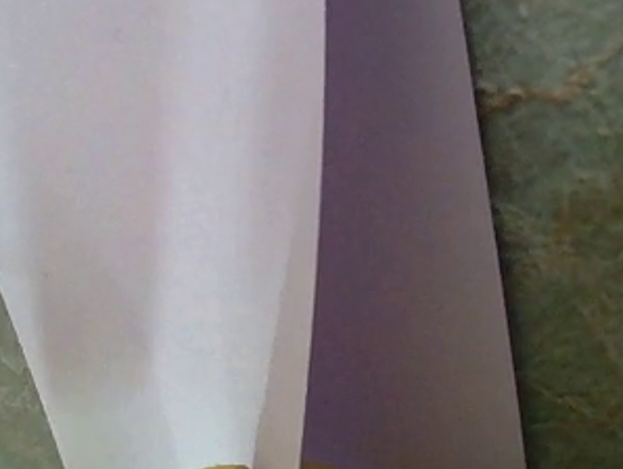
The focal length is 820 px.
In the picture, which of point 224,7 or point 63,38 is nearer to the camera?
point 224,7

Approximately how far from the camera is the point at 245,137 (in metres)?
0.091

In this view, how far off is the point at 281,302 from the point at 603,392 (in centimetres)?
3.8

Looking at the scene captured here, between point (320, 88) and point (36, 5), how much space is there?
0.049 metres

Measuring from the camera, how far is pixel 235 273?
4.01 inches

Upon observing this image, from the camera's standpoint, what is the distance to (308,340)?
0.093 metres

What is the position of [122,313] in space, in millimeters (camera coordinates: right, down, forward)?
(-29, 12, 123)

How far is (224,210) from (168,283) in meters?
0.019

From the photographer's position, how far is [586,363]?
75mm

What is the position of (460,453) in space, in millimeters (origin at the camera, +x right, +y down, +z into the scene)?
(16, 23, 88)

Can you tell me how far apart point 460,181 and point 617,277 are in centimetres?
1.6

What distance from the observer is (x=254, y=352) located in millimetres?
106

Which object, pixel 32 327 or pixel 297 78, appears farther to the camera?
pixel 32 327

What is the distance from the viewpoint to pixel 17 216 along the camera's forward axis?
132 millimetres

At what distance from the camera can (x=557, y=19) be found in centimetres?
6.5

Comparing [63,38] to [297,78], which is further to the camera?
[63,38]

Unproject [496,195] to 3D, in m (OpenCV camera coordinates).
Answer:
(0.017, -0.004, 0.075)

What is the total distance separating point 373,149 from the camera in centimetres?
8.0

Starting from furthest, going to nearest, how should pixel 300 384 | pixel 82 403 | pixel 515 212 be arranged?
pixel 82 403
pixel 300 384
pixel 515 212

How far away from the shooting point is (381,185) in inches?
3.19

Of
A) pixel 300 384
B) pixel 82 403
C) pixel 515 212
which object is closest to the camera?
pixel 515 212
